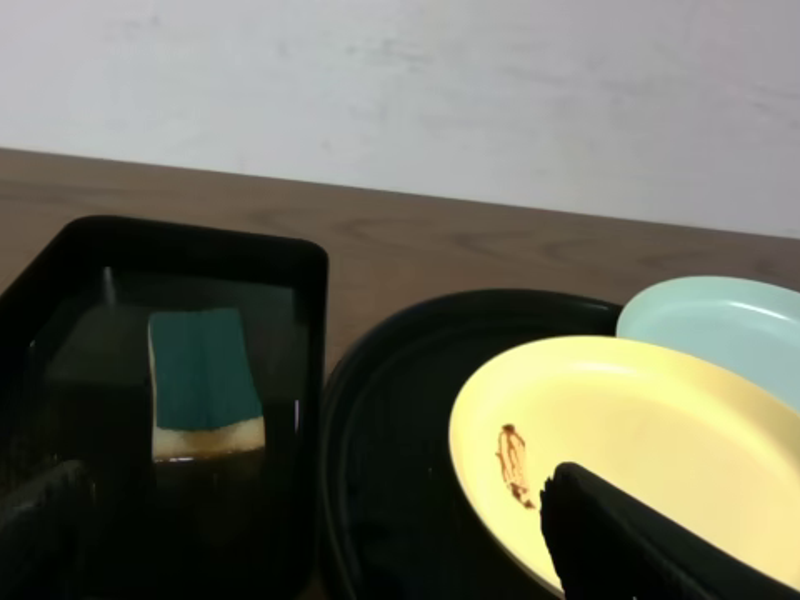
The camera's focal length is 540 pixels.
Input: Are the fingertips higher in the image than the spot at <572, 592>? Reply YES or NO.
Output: YES
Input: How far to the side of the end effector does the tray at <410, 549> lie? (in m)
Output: right 0.042 m
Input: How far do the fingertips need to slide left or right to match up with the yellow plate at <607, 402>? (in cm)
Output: right 17.2 cm
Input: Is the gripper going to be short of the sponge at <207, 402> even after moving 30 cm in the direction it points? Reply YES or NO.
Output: NO
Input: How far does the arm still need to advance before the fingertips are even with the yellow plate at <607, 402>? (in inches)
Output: 7.6 in
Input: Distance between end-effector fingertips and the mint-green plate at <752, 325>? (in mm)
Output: 435 mm
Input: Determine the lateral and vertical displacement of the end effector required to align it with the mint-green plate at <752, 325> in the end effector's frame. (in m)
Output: right 0.316 m, down 0.117 m
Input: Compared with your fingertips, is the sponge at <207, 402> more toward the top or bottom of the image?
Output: top
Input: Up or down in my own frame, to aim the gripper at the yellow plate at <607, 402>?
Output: down
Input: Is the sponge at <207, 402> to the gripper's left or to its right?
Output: left
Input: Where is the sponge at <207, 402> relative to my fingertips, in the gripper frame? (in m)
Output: left 0.057 m, down 0.095 m, forward 0.153 m
